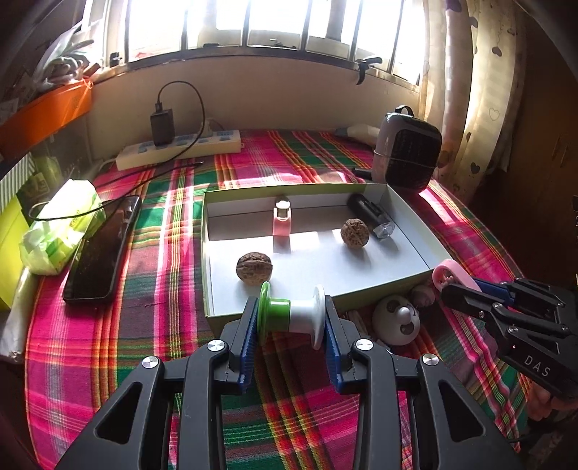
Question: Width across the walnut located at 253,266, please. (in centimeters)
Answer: The walnut located at 253,266: about 2.9 centimeters.

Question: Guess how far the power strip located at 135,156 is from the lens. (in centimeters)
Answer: Its depth is about 31.8 centimeters.

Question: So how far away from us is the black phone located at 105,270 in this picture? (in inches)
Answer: I'd say 6.5 inches.

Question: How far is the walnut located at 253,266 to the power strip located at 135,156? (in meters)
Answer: Somewhere around 0.347 meters.

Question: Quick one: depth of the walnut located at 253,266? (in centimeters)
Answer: I'd estimate 17.5 centimeters.

